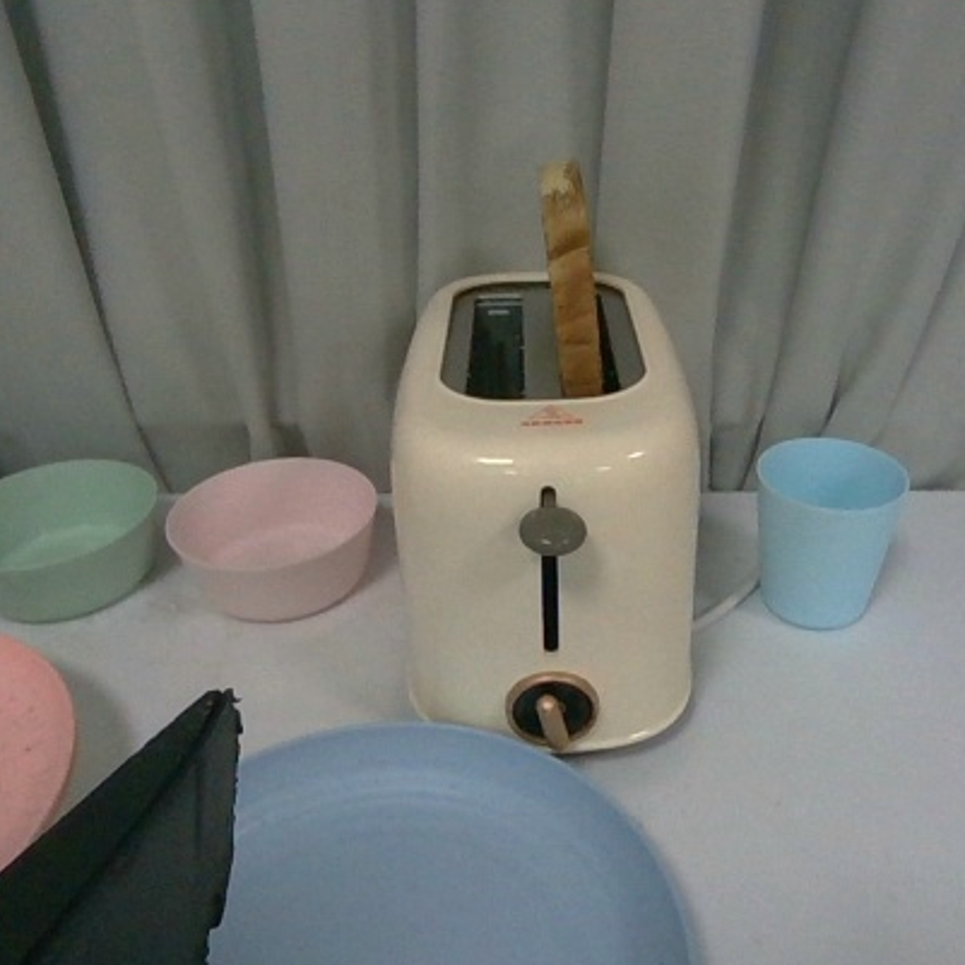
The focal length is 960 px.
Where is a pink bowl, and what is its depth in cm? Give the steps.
Pixel: (275, 535)
Endpoints: (167, 539), (369, 539)
Size in pixels = 369 - 167 = 202 px
Actual size ≈ 11.1 cm
Distance = focal length · actual size / size in pixels = 960 · 11.1 / 202 = 52.8 cm
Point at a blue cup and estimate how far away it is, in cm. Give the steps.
Pixel: (831, 583)
Endpoints: (833, 439), (833, 626)
Size in pixels = 626 - 439 = 187 px
Actual size ≈ 10.1 cm
Distance = focal length · actual size / size in pixels = 960 · 10.1 / 187 = 51.9 cm
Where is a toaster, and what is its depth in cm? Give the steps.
Pixel: (547, 506)
Endpoints: (396, 507), (697, 517)
Size in pixels = √((697 - 396)² + (517 - 507)²) = 301 px
Actual size ≈ 12.0 cm
Distance = focal length · actual size / size in pixels = 960 · 12.0 / 301 = 38.3 cm
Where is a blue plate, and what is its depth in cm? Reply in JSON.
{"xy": [441, 889], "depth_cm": 37.1}
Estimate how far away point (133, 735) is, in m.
0.454
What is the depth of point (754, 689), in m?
0.470
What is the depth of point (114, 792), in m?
0.083
